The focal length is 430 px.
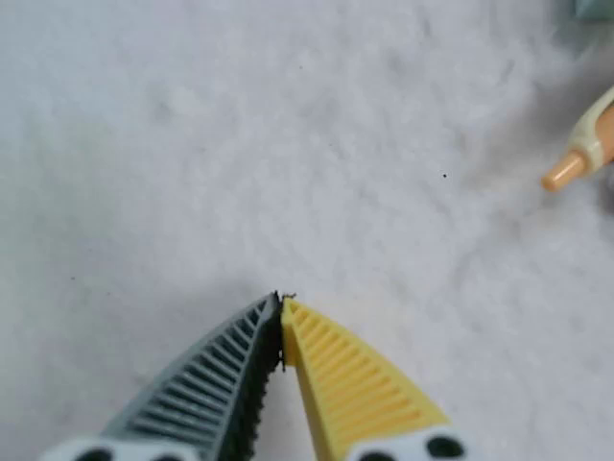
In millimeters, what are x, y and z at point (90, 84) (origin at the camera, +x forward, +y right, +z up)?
(168, -84, 56)

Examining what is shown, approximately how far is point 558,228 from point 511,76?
5.3 centimetres

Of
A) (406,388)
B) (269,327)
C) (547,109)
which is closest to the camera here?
(406,388)

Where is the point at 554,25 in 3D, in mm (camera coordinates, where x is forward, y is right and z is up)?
(147, 83, 69)

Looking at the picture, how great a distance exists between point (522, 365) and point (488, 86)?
0.294 ft

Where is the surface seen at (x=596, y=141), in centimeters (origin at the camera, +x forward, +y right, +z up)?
(12.2, 8.1, 2.5)

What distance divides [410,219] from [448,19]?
0.07m

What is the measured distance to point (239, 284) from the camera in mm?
146

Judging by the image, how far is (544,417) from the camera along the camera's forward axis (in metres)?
0.12

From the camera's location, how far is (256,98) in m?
0.16

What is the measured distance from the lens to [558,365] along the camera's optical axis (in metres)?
0.13

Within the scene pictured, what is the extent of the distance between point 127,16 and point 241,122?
0.07m

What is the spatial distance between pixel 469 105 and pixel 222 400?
0.390ft

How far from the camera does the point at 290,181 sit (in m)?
0.15

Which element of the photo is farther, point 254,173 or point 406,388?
point 254,173

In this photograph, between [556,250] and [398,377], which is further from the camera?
[556,250]

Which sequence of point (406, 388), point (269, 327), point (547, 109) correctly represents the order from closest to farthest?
point (406, 388)
point (269, 327)
point (547, 109)

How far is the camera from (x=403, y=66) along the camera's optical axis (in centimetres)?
15.1

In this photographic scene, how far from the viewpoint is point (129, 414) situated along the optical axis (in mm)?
85

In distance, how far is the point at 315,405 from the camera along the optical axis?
0.09 metres

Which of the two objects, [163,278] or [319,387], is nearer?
[319,387]

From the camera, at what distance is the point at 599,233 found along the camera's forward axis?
0.432ft

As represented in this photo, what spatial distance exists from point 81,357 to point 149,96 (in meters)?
0.10
